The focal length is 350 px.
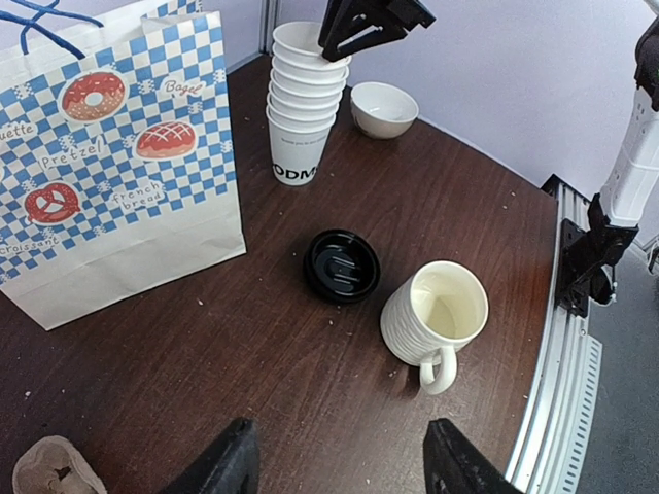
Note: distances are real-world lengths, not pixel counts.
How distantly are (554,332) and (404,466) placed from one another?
0.296 meters

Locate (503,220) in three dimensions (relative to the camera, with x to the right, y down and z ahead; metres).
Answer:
(0.271, -0.061, 0.529)

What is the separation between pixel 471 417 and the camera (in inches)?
14.06

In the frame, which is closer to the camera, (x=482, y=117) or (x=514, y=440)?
(x=514, y=440)

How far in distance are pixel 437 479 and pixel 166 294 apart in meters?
0.368

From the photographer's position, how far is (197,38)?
196 mm

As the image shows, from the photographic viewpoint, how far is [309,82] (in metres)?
0.329

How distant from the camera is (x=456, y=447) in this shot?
0.242 ft

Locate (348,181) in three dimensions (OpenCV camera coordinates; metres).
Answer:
(0.013, -0.112, 0.507)

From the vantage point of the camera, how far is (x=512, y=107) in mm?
580

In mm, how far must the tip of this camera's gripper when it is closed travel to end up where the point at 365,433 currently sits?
274

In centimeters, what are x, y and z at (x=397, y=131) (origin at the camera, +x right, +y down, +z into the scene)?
(9.5, -20.5, 53.3)

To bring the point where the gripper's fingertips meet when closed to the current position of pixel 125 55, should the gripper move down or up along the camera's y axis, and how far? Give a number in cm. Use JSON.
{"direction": "up", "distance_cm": 18.3}

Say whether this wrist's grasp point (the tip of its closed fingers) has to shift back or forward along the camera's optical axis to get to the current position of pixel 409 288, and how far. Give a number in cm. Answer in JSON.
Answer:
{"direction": "forward", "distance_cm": 24.0}

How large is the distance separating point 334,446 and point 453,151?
524mm

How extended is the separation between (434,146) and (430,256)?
0.243 meters

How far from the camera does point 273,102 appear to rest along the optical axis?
0.368 m

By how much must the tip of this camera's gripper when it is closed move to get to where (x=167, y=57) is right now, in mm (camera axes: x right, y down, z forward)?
(-119, -190, 97)

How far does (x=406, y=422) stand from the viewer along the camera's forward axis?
1.131ft

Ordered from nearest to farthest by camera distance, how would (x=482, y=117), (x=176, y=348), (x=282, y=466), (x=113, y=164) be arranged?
(x=113, y=164), (x=282, y=466), (x=176, y=348), (x=482, y=117)

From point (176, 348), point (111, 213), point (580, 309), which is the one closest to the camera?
point (111, 213)

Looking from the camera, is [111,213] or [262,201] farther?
[262,201]

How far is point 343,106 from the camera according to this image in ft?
1.992

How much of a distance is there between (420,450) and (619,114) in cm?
66.1

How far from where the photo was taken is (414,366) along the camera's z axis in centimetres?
37.9

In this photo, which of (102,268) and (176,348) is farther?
(176,348)

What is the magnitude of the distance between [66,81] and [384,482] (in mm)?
438
